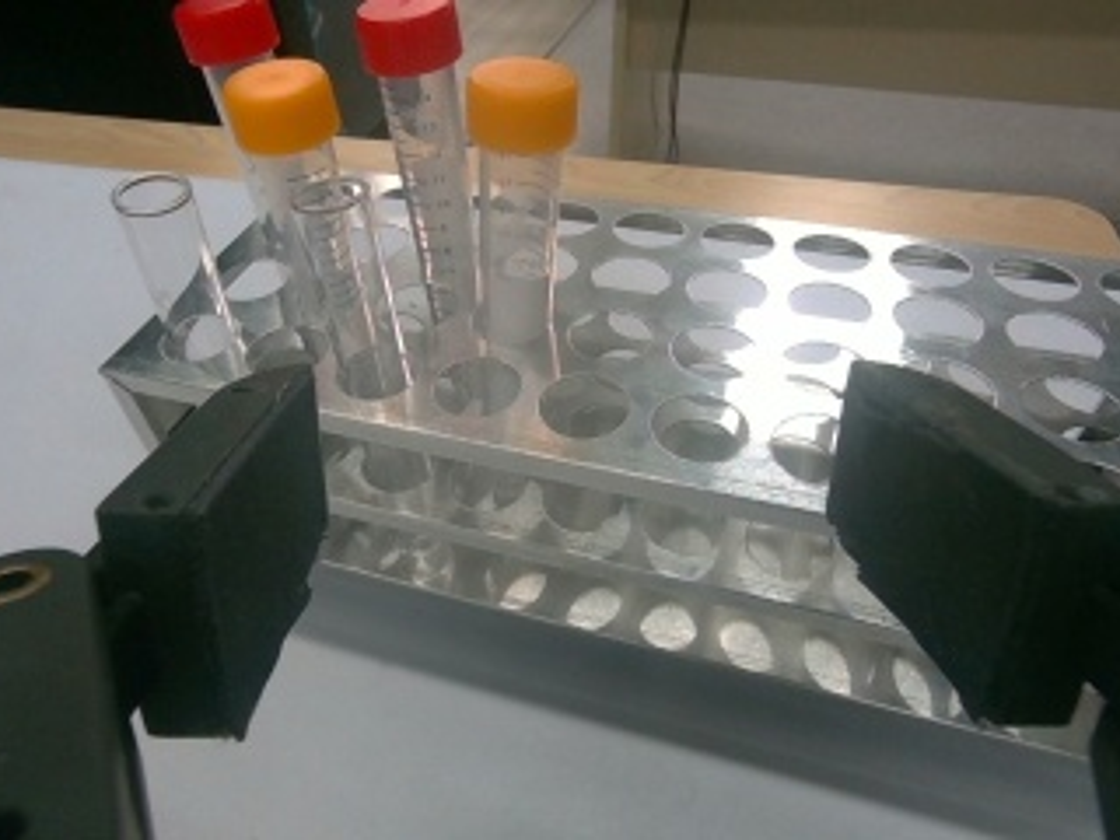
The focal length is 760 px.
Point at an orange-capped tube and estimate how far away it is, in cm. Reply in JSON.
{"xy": [523, 106], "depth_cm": 13.5}
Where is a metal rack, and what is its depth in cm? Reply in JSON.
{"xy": [1009, 316], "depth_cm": 17.2}
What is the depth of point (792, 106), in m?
2.088
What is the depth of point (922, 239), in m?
0.195
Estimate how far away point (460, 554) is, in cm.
19.3
